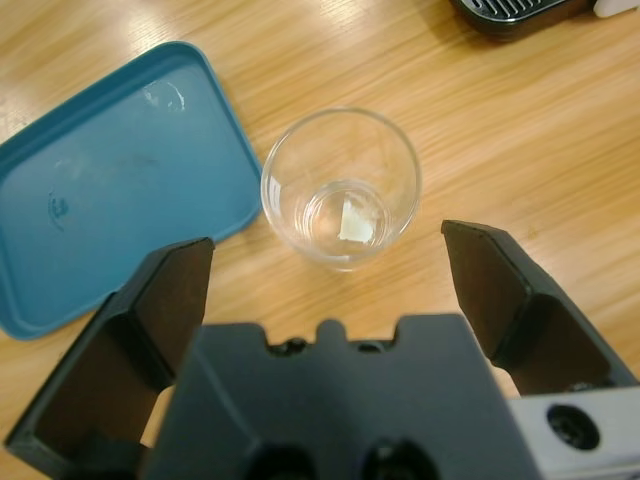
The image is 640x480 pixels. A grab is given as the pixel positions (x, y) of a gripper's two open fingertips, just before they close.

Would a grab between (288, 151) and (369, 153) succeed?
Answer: No

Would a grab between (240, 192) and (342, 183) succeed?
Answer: Yes

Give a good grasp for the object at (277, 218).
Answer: [[257, 190], [329, 181]]

